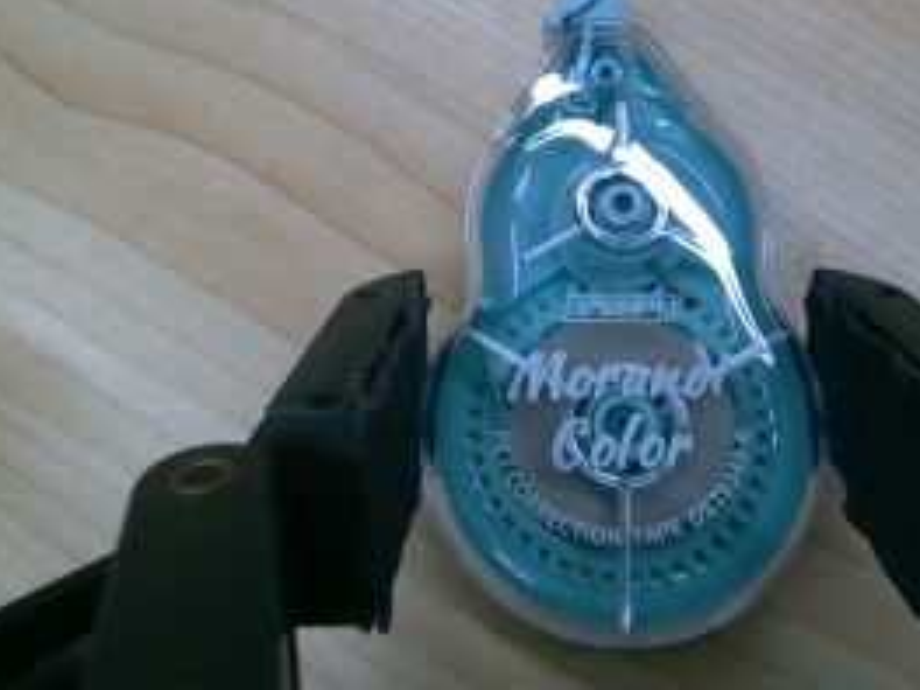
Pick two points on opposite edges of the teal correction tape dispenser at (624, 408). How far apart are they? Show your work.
Actual size ≈ 7.4 cm
Endpoints: (624, 12), (624, 646)
Size in pixels = 646 - 12 = 634 px
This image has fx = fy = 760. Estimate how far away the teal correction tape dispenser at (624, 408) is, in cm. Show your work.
Depth = focal length * actual size / size in pixels = 760 * 7.4 / 634 = 8.9 cm
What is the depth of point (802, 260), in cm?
12.0
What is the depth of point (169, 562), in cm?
5.6
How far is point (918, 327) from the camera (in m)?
0.08
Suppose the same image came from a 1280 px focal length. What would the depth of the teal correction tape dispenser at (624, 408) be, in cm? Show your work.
Depth = focal length * actual size / size in pixels = 1280 * 7.4 / 634 = 14.9 cm
